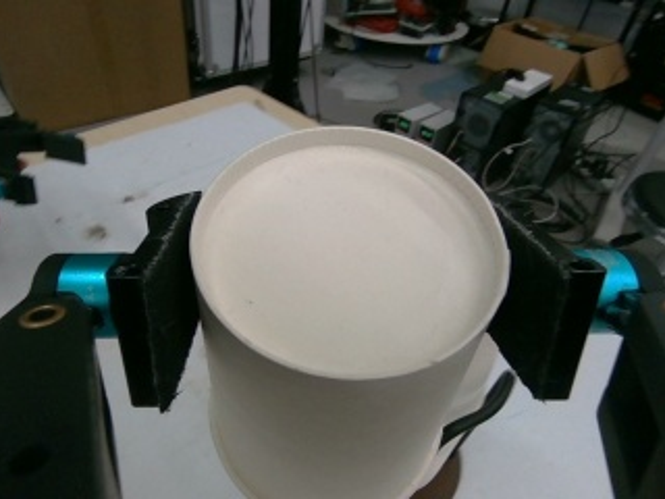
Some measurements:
Say whether pixel column 269, row 132 is located less than 20 inches from the camera that shot this.
No.
how far away is pixel column 572, row 423 from the camera in this shot
Report lengths in inches.
15.0
I want to know how far pixel column 219, row 65 is from the camera. Report lengths in inches.
83.5
Depth check: which is nearer the camera, pixel column 244, row 391 or pixel column 560, row 50?
pixel column 244, row 391
